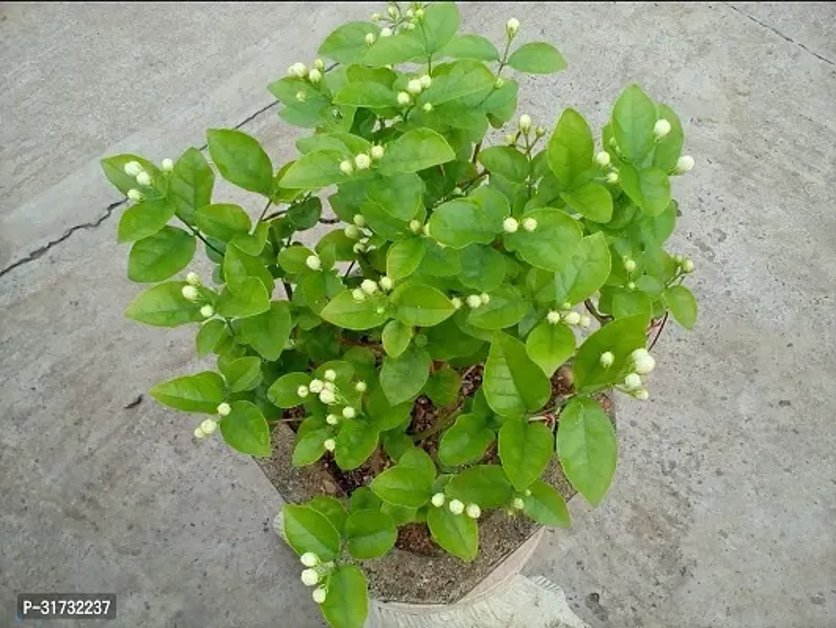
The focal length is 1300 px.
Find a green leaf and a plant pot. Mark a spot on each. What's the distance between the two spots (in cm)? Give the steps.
Green leaf: at (586, 448), depth ≈ 79.2 cm
Plant pot: at (431, 561), depth ≈ 96.2 cm
Difference in the image plane ≈ 13.7 cm
Depth difference = 96.2 - 79.2 = 17.0 cm
Total distance = √(difference in the image plane² + depth difference²) = √(13.7² + 17.0²) = 21.8 cm
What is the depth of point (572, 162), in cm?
85.4
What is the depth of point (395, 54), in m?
0.881
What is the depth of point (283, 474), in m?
0.987
